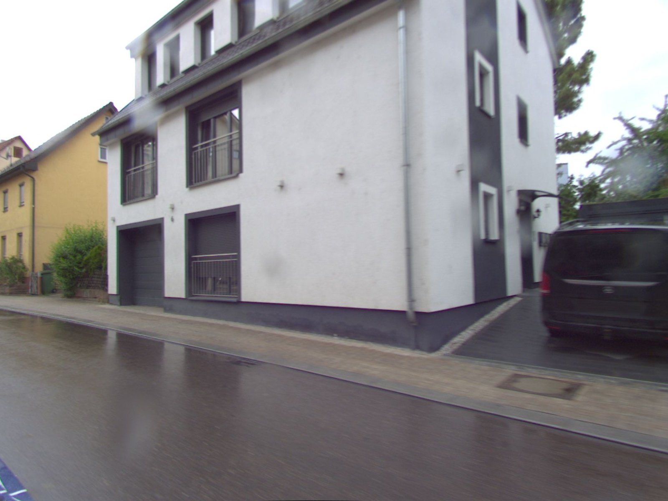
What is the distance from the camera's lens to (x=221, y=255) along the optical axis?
1010 cm

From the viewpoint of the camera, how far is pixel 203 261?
10.8 meters

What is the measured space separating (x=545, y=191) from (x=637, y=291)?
7.50m

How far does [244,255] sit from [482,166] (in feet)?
17.8

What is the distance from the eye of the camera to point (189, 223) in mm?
10934

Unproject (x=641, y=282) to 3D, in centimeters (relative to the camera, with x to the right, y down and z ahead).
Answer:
(417, 43, 586)

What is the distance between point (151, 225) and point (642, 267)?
11500 mm

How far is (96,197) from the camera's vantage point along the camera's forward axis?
21.7m

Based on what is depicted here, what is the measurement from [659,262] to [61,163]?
23.7 m

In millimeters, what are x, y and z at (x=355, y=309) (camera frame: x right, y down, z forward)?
(388, 1031, 7493)

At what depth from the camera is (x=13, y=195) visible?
20.8 metres

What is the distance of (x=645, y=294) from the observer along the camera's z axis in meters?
5.82

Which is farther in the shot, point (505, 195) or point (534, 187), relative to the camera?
point (534, 187)

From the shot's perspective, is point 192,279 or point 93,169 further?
point 93,169

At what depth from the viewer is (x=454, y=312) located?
23.9 ft

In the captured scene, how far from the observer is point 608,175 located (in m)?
19.5

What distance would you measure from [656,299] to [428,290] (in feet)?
9.67

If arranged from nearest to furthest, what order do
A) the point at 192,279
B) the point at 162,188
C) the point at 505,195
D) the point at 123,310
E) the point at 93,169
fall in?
the point at 505,195, the point at 192,279, the point at 162,188, the point at 123,310, the point at 93,169

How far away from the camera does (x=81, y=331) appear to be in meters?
15.4

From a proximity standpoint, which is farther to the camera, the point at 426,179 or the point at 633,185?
the point at 633,185

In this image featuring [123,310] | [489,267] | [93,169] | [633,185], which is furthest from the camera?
[93,169]

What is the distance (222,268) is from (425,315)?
5.43 meters

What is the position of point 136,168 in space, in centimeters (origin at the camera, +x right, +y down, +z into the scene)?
(-661, -268, 1366)
